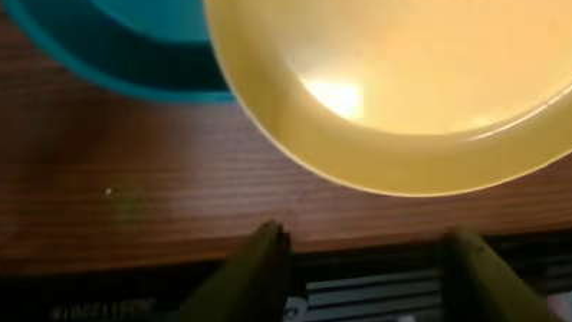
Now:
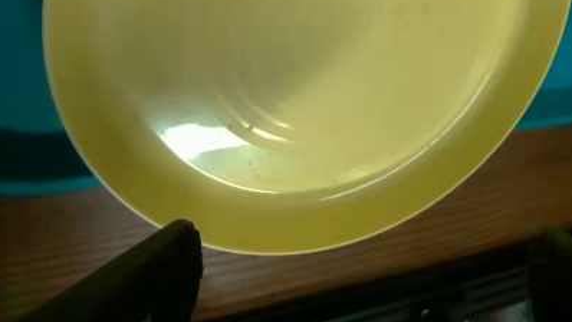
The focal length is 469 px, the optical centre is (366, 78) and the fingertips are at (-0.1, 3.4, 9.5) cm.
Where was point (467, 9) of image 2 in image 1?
out of view
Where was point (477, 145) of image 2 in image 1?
out of view
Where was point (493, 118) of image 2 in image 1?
out of view
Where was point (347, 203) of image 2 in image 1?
[454, 153]
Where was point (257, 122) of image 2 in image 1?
[383, 58]
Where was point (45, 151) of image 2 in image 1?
[176, 62]
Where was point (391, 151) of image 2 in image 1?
[507, 104]
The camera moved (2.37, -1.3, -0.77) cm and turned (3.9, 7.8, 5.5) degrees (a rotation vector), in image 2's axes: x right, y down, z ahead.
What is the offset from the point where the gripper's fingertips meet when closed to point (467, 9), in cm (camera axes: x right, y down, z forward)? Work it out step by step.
Same point in image 1: out of view, so can't triangulate
Depth ≈ 19.7 cm
Right of the camera = (x - centre x) * depth / focal length = (467 - 366) * 19.7 / 469 = 4.2 cm
Down from the camera = (y - centre y) * depth / focal length = (9 - 78) * 19.7 / 469 = -2.9 cm
From the fingertips = (right, down, depth) - fingertips = (4.2, -2.9, 19.7) - (-0.1, 3.4, 9.5) = (4.3, -6.3, 10.2) cm
Between the fingers? no
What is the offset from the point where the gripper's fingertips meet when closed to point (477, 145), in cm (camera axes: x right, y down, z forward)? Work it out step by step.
Same point in image 1: out of view, so can't triangulate
Depth ≈ 21.7 cm
Right of the camera = (x - centre x) * depth / focal length = (477 - 366) * 21.7 / 469 = 5.1 cm
Down from the camera = (y - centre y) * depth / focal length = (145 - 78) * 21.7 / 469 = 3.1 cm
From the fingertips = (right, down, depth) - fingertips = (5.1, 3.1, 21.7) - (-0.1, 3.4, 9.5) = (5.2, -0.3, 12.2) cm
Between the fingers? no
